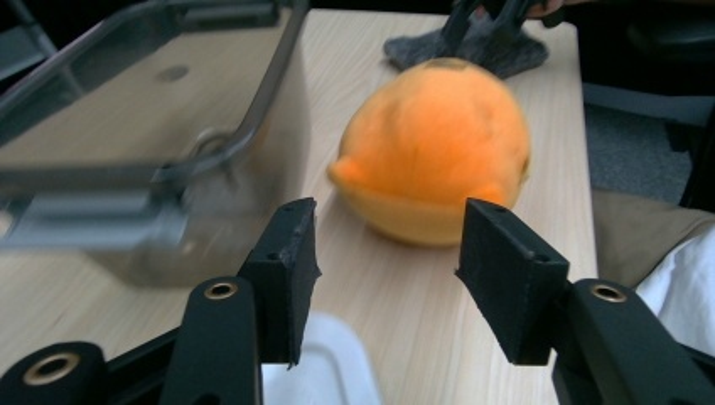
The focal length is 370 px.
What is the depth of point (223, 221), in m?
0.197
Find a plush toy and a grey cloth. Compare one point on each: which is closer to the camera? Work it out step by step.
Plush toy: at (432, 152), depth ≈ 20.5 cm
Grey cloth: at (510, 59), depth ≈ 41.4 cm
Depths: 20.5 < 41.4
Closer to the camera: plush toy
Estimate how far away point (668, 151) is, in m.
1.262
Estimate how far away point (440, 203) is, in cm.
20.7
